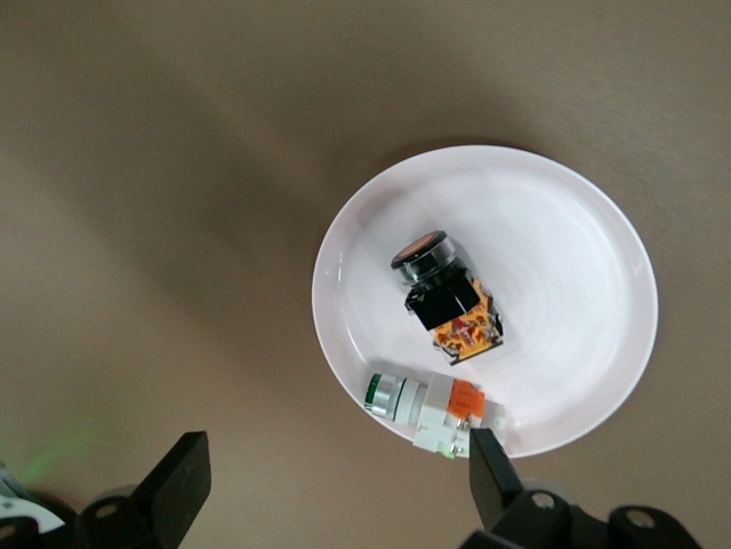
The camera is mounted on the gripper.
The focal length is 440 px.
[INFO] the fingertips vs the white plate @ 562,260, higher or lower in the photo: Lower.
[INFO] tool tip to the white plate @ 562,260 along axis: 7.7 centimeters.
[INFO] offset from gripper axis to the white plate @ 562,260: 11.5 centimeters right / 6.0 centimeters up.
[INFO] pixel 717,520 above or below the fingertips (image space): Below.
